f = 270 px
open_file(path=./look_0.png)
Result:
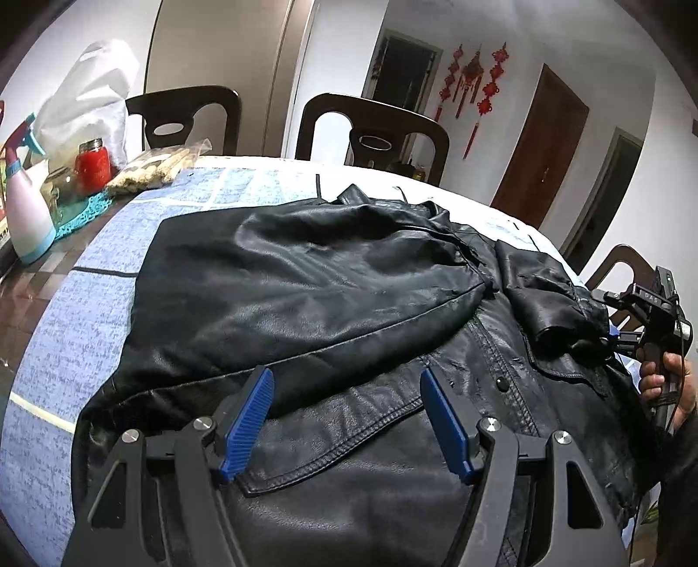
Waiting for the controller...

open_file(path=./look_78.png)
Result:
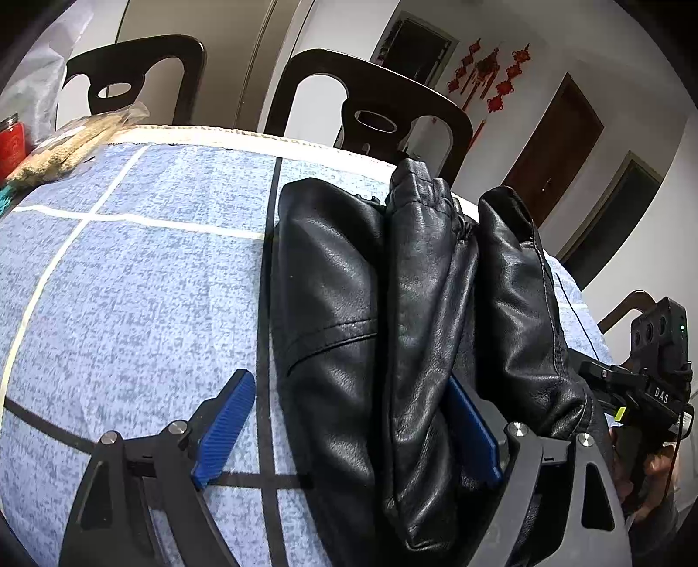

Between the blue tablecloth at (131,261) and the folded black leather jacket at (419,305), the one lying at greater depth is the blue tablecloth.
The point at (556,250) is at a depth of 88.3 inches.
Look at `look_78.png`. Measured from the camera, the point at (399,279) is 4.2 inches away.
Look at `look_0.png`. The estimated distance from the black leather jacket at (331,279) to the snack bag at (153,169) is 15.4 inches.
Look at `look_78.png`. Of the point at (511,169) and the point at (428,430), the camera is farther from the point at (511,169).
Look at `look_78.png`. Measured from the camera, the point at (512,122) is 63.3 inches away.
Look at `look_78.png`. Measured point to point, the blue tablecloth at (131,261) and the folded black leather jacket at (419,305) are 6.6 inches apart.
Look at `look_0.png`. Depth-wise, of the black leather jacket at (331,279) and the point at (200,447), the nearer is the point at (200,447).
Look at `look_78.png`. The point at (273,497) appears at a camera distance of 3.3 inches.
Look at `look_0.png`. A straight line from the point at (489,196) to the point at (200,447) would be 109.6 inches long.
